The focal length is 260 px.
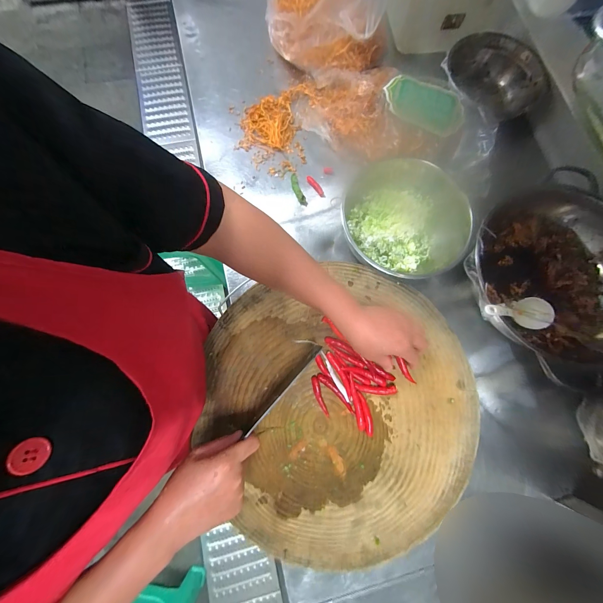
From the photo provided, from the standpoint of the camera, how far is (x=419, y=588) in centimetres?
43.0

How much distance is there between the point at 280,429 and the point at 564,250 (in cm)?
69.3

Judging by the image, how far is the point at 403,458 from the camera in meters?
0.41

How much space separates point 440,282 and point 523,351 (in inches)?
8.81

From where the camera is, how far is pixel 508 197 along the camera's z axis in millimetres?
522

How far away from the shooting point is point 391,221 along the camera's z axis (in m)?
0.50

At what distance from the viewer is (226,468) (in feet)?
0.96

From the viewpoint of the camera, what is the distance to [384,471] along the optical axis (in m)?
0.40

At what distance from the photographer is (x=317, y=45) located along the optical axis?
1.933 ft

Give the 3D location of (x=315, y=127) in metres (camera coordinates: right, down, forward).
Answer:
(0.032, -0.406, 0.601)

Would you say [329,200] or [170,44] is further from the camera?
[170,44]

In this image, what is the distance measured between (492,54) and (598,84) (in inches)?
22.92

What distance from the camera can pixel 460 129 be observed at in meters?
0.54

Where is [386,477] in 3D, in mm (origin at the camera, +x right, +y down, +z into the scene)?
(132, 274, 402)

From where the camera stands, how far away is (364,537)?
0.38 m

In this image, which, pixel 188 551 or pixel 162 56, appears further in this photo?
pixel 162 56

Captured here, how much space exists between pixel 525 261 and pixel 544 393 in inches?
11.77

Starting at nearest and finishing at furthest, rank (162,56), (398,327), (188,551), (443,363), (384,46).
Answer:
(398,327) < (443,363) < (384,46) < (188,551) < (162,56)

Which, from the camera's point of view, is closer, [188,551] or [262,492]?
[262,492]

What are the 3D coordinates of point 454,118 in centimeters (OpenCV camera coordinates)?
(32.3, -38.7, 54.4)

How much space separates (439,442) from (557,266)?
467 millimetres

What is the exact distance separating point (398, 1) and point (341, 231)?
48.9 cm

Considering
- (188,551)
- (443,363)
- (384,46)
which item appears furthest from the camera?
(188,551)
